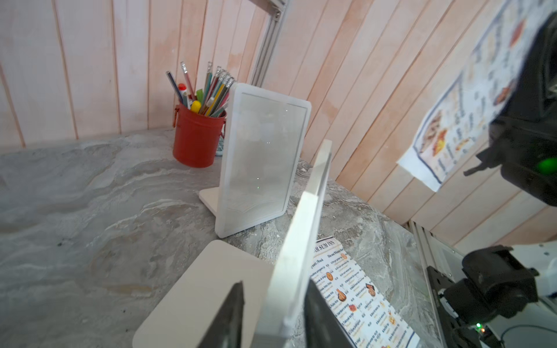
Moving sideways, through which edge could the DIM SUM INN menu @ (374, 325) leave the frame after the shorter trip: right or left?
Right

A person faces the camera. To push the DIM SUM INN menu @ (374, 325) toward the red pencil cup @ (198, 129), which way should they slide it, their right or left?
Right

